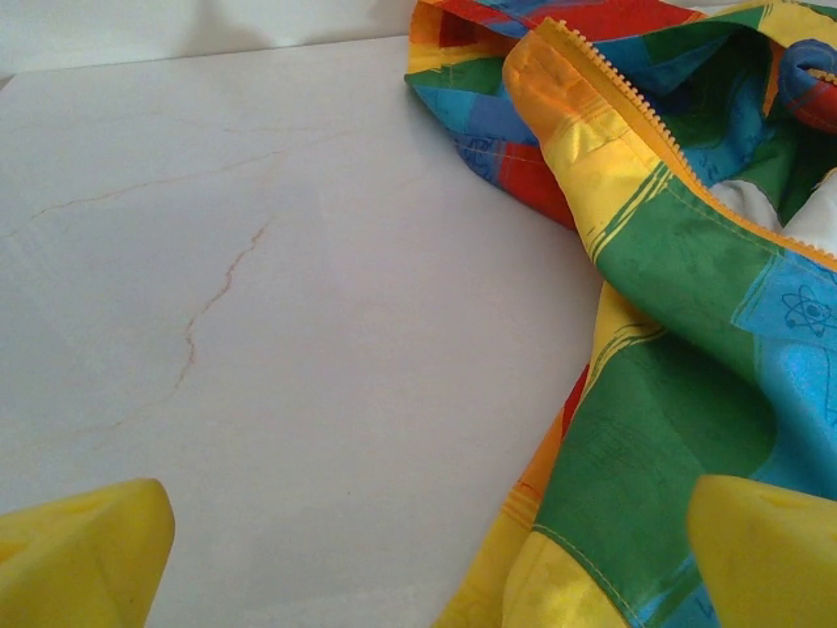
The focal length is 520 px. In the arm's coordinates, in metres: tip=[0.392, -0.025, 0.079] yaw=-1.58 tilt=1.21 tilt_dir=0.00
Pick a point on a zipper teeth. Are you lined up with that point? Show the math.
Zipper teeth: pixel (597, 58)
Spot straight below the gripper: (435, 603)
Error right in the image ≈ 0.065 m
Error up in the image ≈ 0.158 m
Image right, in the arm's axes = (cos(yaw), sin(yaw)) = (cos(-1.58), sin(-1.58)) = (-0.009, -1.000)
Image up, in the arm's axes = (-sin(yaw), cos(yaw)) = (1.000, -0.009)
Move = error right * image right + error up * image up = 0.065 * (-0.009, -1.000) + 0.158 * (1.000, -0.009) = (0.157, -0.066) m
Target = tip + move = (0.392, -0.025) + (0.157, -0.066) = (0.549, -0.091) m
Distance to move = sqrt(0.157^2 + (-0.066)^2) = 0.170 m
Lined up (within 0.02 m)? 0.170 >= 0.02, so no
